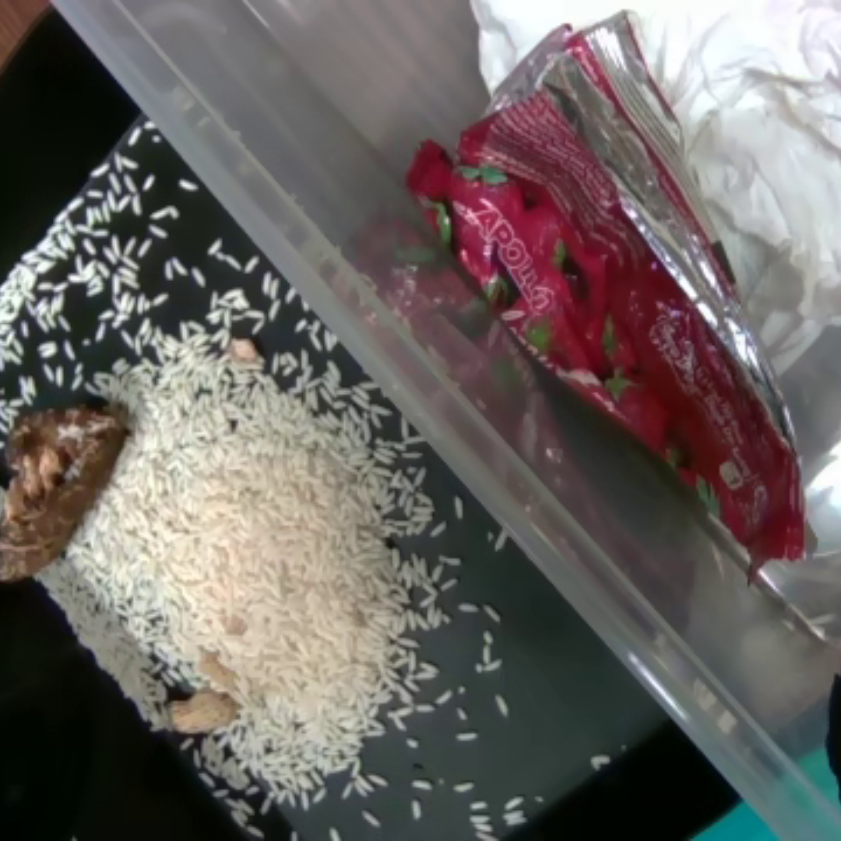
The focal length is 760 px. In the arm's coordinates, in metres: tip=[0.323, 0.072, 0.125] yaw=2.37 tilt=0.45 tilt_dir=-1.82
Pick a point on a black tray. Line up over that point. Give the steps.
Black tray: pixel (52, 120)
Where the gripper would land: (571, 509)
Gap right in the image ≈ -0.155 m
Gap up in the image ≈ 0.114 m
Image right, in the arm's axes = (cos(yaw), sin(yaw)) = (cos(2.37), sin(2.37)) = (-0.717, 0.697)
Image up, in the arm's axes = (-sin(yaw), cos(yaw)) = (-0.697, -0.717)
Move = gap right × image right + gap up × image up = -0.155 × (-0.717, 0.697) + 0.114 × (-0.697, -0.717) = (0.032, -0.190) m
Goal = tip + move = (0.323, 0.072) + (0.032, -0.190) = (0.355, -0.118) m
Distance to move = √(0.032² + (-0.190)²) = 0.193 m
Lined up already (within 0.02 m)? 0.193 ≥ 0.02, so no
